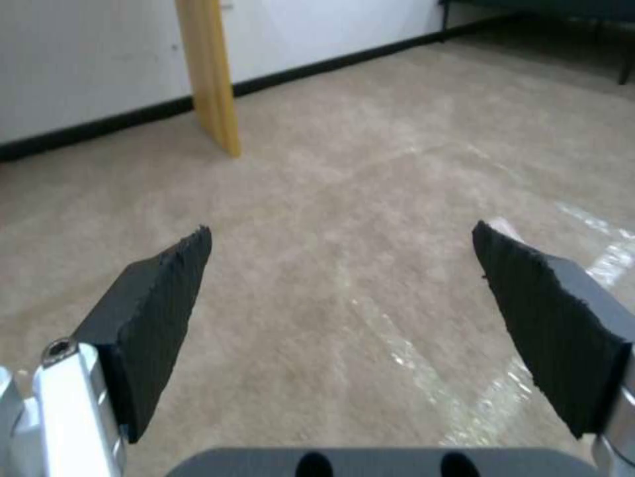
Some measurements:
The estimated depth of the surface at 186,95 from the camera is 137 cm.
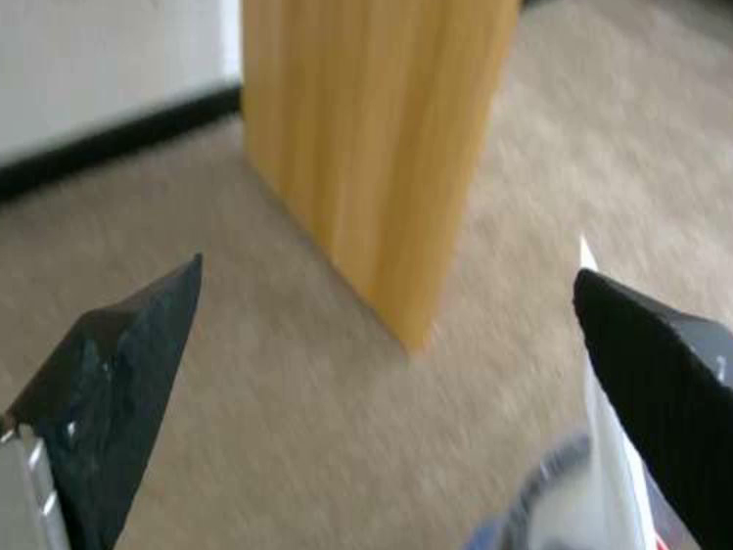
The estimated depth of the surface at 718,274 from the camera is 84 cm.
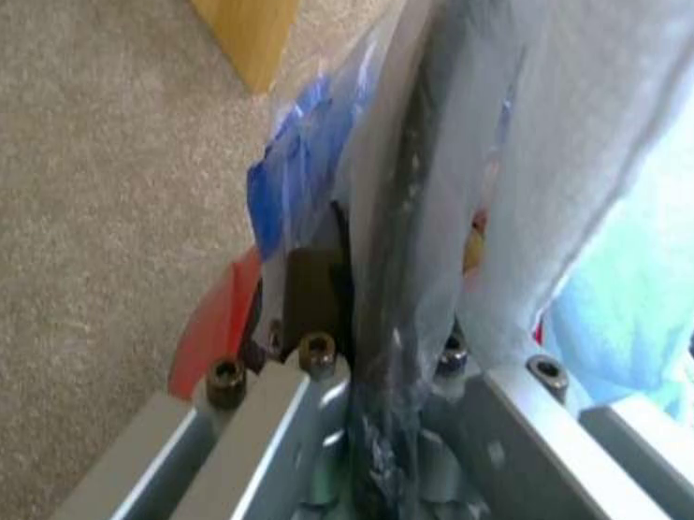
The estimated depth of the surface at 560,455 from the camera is 7 cm.
